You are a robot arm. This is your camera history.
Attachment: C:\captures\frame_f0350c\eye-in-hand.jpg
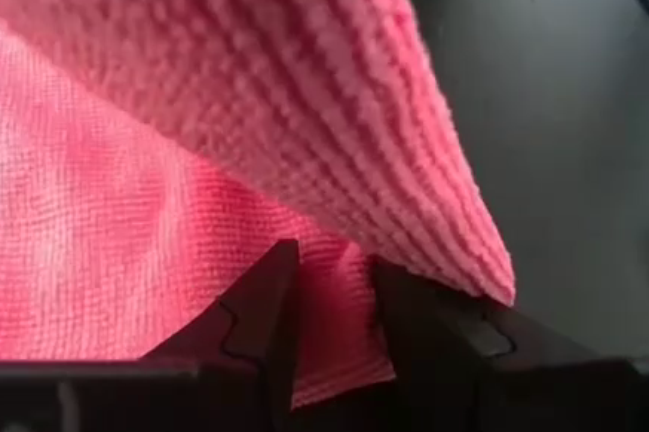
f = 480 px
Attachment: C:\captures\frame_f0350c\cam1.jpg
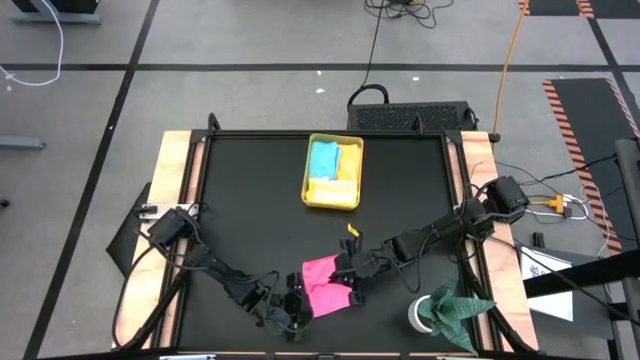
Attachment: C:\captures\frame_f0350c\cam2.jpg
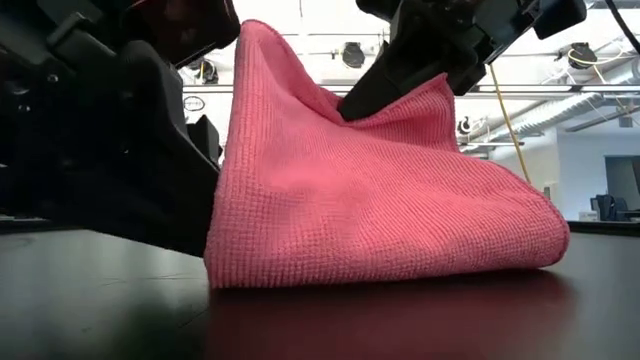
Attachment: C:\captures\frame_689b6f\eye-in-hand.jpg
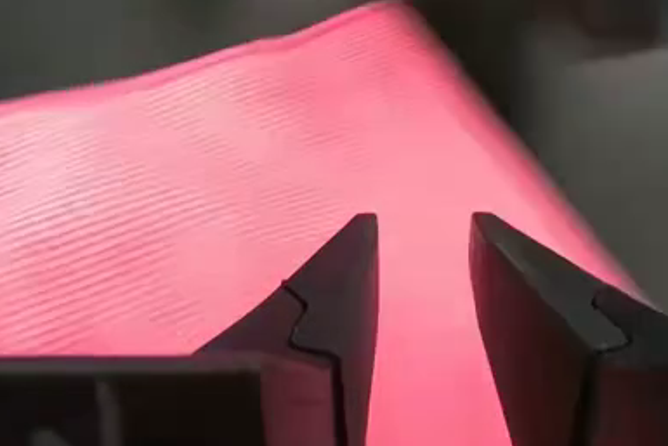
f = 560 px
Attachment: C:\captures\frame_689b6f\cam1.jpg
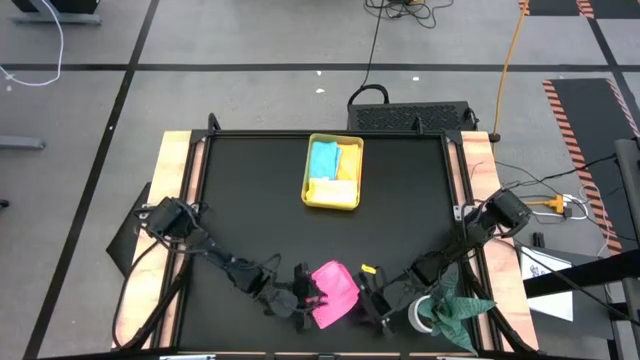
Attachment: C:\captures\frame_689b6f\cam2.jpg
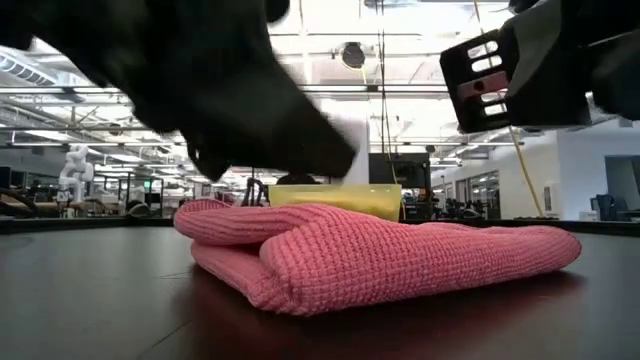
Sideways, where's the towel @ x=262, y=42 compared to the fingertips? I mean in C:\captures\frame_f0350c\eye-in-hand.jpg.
left by 0.014 m
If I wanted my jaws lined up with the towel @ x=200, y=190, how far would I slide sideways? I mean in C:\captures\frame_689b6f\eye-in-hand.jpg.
left by 0.063 m
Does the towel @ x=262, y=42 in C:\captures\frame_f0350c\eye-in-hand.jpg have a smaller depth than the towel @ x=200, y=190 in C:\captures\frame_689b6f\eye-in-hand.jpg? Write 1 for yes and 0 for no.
1
